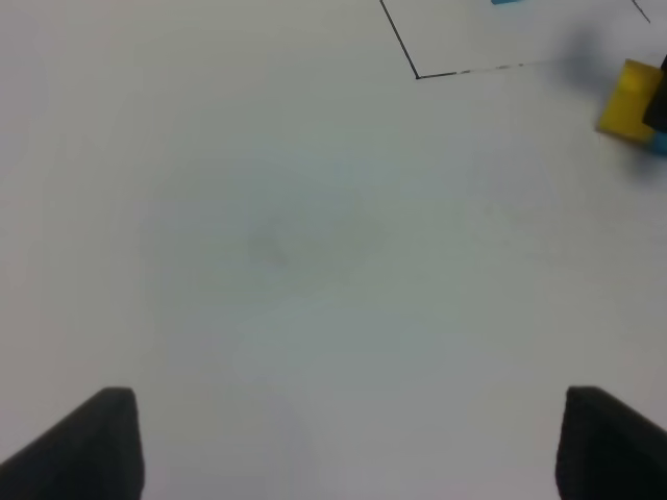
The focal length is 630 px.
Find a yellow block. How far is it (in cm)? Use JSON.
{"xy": [621, 119], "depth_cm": 46.1}
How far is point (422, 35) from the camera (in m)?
0.529
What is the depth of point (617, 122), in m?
0.462
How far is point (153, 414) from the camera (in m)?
0.339
